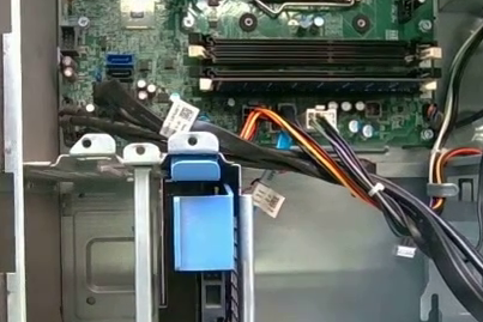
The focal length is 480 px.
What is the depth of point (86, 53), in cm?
30.0
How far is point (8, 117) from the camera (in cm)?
15.1
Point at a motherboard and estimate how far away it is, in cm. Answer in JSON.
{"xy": [295, 12], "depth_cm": 30.9}
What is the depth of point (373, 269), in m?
0.33
